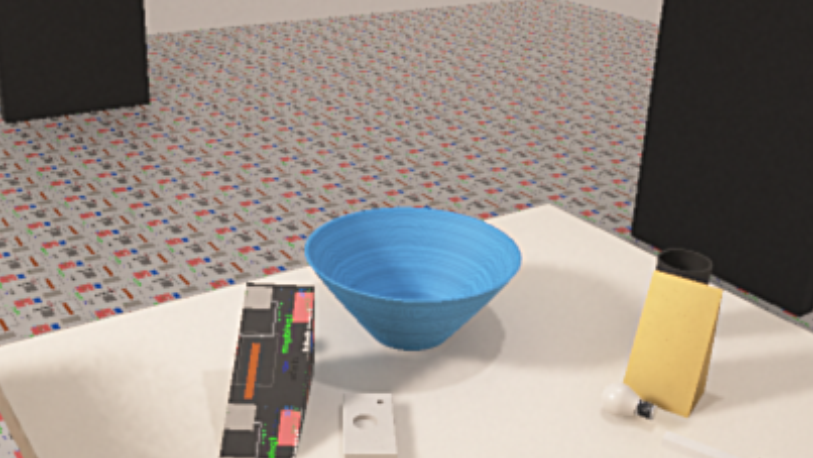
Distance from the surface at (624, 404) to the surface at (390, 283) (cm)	27
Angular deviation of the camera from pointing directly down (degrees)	66
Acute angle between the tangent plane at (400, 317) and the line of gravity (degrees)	36
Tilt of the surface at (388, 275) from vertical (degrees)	38
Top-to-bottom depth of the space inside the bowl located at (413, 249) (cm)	8
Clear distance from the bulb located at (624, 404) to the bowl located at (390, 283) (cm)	12
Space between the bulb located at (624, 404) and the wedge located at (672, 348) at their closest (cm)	2
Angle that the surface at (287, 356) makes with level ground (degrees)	34
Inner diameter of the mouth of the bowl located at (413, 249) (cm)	19
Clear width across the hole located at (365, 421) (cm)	2
